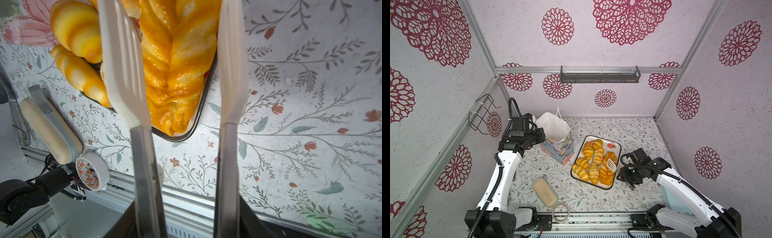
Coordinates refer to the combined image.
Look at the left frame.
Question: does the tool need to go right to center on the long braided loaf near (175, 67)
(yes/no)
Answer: No

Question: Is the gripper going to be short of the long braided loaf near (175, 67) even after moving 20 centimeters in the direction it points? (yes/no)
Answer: No

